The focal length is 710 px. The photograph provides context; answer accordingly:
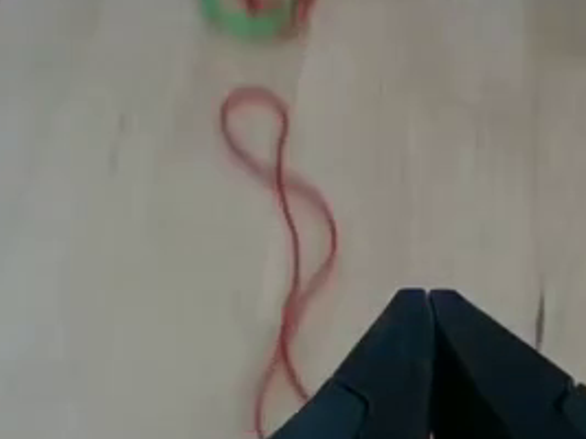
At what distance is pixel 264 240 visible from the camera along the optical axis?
0.259 m

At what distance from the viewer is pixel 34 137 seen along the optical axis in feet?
0.935

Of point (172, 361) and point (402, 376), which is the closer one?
point (402, 376)

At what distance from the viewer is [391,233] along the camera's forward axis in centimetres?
25.8

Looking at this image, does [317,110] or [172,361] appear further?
[317,110]

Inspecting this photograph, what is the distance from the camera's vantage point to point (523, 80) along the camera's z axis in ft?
0.957

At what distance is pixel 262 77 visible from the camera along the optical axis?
0.972 feet

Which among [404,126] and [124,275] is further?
[404,126]

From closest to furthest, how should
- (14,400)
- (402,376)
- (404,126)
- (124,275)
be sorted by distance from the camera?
(402,376)
(14,400)
(124,275)
(404,126)

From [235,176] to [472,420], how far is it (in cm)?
20.4

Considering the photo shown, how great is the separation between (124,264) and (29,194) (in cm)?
4.9

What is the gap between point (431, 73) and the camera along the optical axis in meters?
0.295

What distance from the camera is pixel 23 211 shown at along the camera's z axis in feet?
0.881

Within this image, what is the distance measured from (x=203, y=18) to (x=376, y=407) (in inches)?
10.68

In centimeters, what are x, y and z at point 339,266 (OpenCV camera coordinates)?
(1.7, 1.7, 25.3)

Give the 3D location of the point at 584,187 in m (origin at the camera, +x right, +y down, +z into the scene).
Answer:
(0.112, -0.012, 0.265)

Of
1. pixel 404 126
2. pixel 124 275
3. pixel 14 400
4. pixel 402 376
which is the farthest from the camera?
pixel 404 126

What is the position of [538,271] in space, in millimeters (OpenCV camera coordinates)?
(88, 18, 249)

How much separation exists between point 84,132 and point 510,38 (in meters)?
0.184

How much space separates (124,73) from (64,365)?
125mm

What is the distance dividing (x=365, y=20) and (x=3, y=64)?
6.09 inches

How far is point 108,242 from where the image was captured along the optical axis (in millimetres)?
260

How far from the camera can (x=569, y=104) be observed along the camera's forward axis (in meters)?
0.285
